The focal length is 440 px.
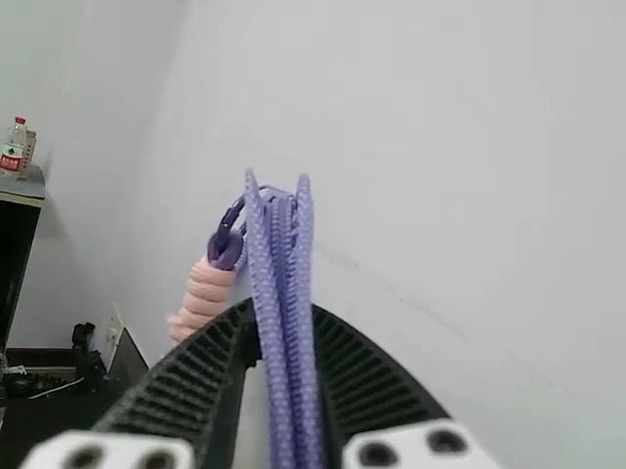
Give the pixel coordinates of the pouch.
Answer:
[280, 283]

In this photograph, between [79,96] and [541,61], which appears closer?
[541,61]

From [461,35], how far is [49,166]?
4.216ft

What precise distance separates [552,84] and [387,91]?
8.06 inches

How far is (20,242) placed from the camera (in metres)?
1.362

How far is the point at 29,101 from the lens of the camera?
54.42 inches

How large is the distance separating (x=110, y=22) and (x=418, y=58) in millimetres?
1110

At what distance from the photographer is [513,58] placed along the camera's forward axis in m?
0.456

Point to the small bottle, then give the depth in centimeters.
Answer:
[15,145], 140.0 centimeters

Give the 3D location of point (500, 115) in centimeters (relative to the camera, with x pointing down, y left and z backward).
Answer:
(-11.8, -19.9, -45.8)

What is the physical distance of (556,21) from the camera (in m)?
0.427

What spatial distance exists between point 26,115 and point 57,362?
2.548ft

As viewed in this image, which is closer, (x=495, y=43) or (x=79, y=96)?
(x=495, y=43)

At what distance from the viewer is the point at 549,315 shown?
401 mm

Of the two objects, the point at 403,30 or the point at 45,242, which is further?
the point at 45,242

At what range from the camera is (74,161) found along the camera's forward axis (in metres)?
1.332

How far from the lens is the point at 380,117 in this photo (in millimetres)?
580

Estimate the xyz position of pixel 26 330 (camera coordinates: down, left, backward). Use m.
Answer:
(0.324, 0.897, -1.416)

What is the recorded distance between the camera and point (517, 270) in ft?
1.399
